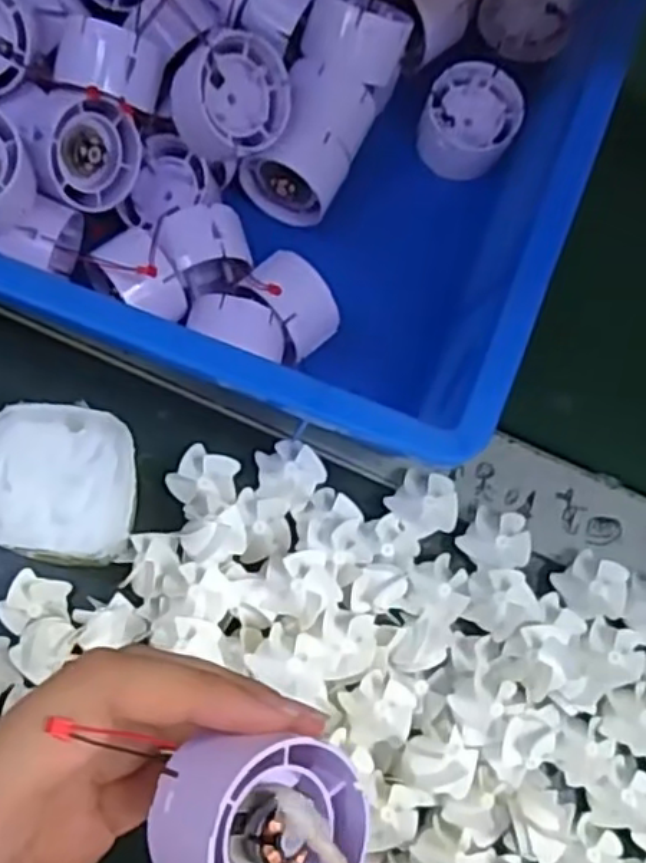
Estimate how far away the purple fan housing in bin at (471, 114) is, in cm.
41.2
